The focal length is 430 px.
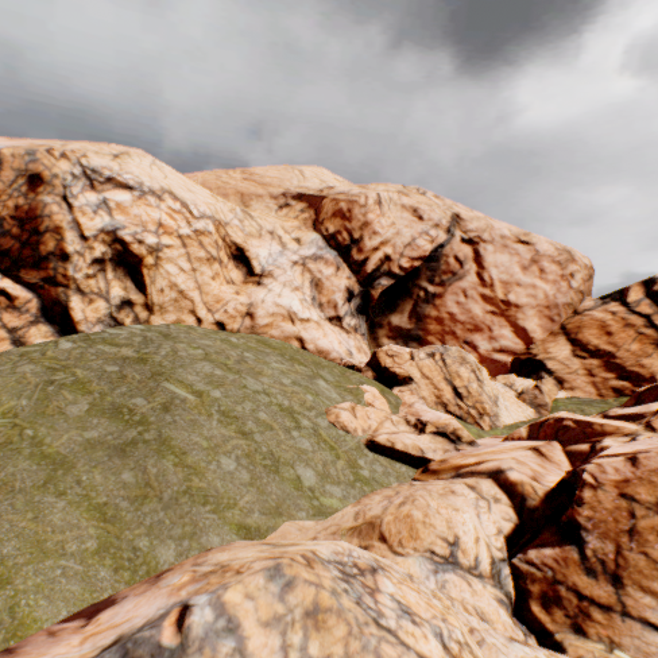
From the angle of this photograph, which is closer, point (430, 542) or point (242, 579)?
point (242, 579)

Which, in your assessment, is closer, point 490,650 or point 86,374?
point 490,650

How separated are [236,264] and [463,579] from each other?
1098 inches

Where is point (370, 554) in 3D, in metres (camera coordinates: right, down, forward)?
(0.64, 3.60, 6.72)

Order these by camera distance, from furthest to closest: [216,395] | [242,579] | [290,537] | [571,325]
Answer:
[571,325] → [216,395] → [290,537] → [242,579]

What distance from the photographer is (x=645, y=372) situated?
110 ft

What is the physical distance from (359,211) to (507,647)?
115 feet

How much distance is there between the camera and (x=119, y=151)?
30.6 m

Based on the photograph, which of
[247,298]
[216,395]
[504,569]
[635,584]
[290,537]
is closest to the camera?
[635,584]

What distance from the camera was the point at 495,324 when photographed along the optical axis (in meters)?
40.6

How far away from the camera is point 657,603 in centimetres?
1000

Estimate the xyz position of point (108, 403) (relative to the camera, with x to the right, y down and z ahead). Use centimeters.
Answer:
(-920, 313, 1752)

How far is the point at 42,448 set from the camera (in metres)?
14.4

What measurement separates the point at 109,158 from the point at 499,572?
30.8 m

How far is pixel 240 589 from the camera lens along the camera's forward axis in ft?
13.8

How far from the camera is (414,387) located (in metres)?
27.3

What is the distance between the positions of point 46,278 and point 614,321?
42.7 meters

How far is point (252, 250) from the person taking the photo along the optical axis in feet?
113

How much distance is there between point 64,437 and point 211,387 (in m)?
6.24

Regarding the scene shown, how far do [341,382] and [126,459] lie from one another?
14.1 meters

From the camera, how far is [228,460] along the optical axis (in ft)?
51.4

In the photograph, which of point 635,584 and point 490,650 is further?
point 635,584

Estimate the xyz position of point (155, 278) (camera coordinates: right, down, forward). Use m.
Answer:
(-11.08, -3.19, 27.30)
